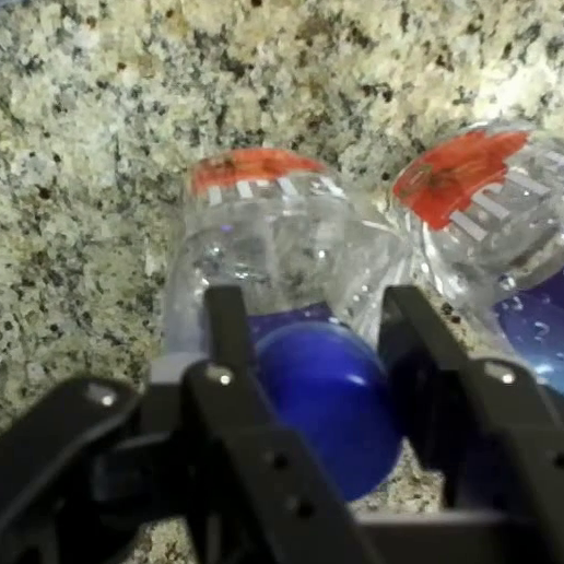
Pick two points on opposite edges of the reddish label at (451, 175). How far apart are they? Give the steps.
Physical size ≈ 4.4 cm
Edge pixels: (411, 210), (505, 130)
Apparent size = √((505 − 411)² + (210 − 130)²) = 123 px
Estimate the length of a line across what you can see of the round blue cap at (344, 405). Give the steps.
Physical size ≈ 3.3 cm
Edge pixels: (281, 328), (393, 466)
Apparent size = √((393 − 281)² + (466 − 328)²) = 178 px
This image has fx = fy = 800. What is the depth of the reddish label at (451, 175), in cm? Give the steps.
Distance = focal length × physical size / apparent size = 800 × 4.4 / 123 = 28.6 cm
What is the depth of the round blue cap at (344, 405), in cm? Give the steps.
Distance = focal length × physical size / apparent size = 800 × 3.3 / 178 = 14.8 cm
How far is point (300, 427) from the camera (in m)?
0.148
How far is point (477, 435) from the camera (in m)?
0.116
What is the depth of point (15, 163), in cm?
33.4
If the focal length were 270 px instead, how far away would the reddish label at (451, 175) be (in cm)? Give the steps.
Distance = focal length × physical size / apparent size = 270 × 4.4 / 123 = 9.7 cm
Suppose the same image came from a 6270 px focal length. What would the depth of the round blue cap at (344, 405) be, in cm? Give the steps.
Distance = focal length × physical size / apparent size = 6270 × 3.3 / 178 = 116.2 cm
